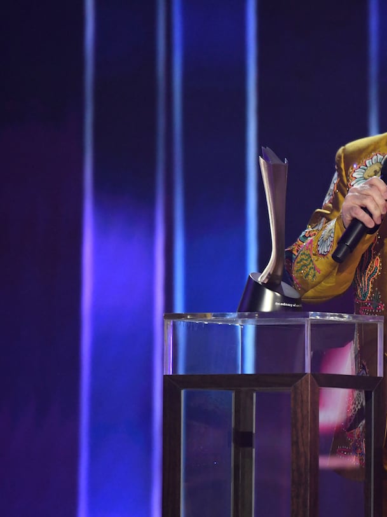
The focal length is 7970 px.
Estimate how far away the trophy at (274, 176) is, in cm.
1470.0
